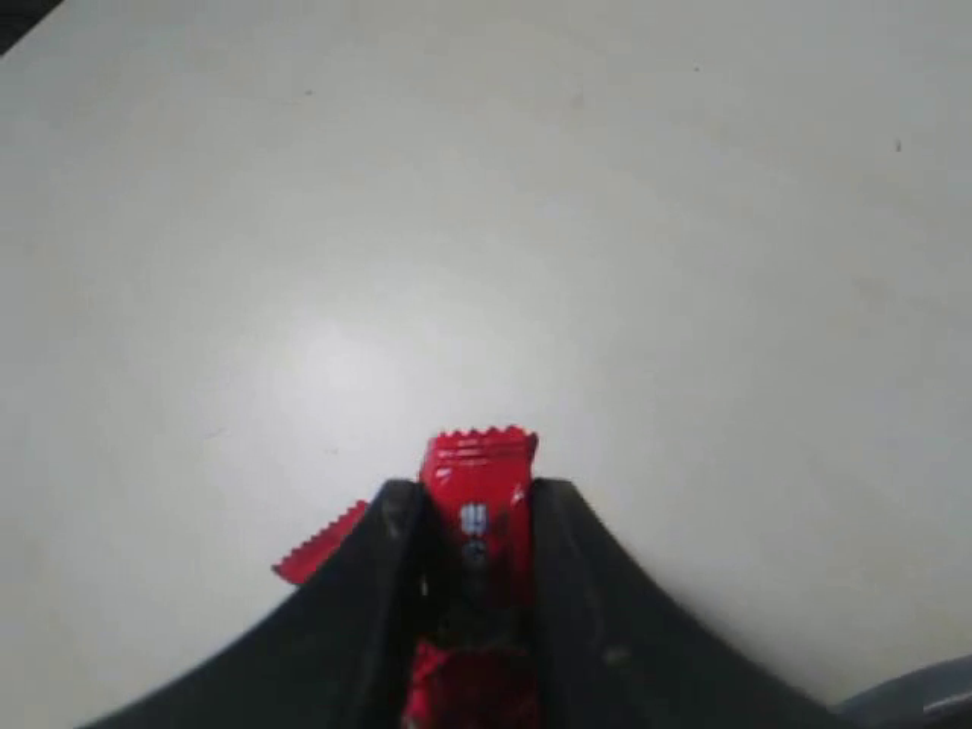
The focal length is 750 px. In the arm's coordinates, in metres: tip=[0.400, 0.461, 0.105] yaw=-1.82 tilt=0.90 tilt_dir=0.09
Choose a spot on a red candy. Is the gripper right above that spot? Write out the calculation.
Red candy: pixel (479, 509)
Where the gripper would land: (480, 534)
Gap right in the image ≈ 0.005 m
Gap up in the image ≈ 0.000 m
Image right, in the arm's axes = (cos(yaw), sin(yaw)) = (cos(-1.82), sin(-1.82)) = (-0.247, -0.969)
Image up, in the arm's axes = (-sin(yaw), cos(yaw)) = (0.969, -0.247)
Move = gap right · image right + gap up · image up = 0.005 · (-0.247, -0.969) + 0.000 · (0.969, -0.247) = (-0.001, -0.005) m
New position = tip + move = (0.400, 0.461) + (-0.001, -0.005) = (0.399, 0.456) m
Length of the move = √((-0.001)² + (-0.005)²) = 0.005 m
Lined up (within 0.02 m)? 0.005 < 0.02, so yes
